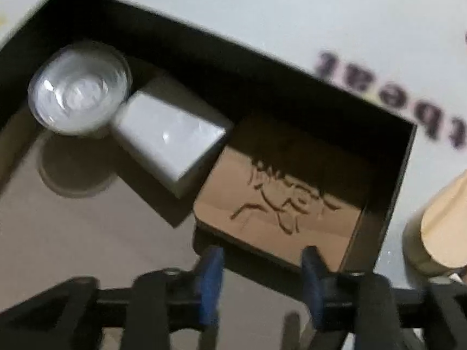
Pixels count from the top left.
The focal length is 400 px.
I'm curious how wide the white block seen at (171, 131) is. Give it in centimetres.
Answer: Around 5.6 centimetres.
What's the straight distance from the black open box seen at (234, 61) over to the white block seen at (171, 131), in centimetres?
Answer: Around 4.6 centimetres.
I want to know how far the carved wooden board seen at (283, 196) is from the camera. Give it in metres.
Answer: Around 0.194 metres.
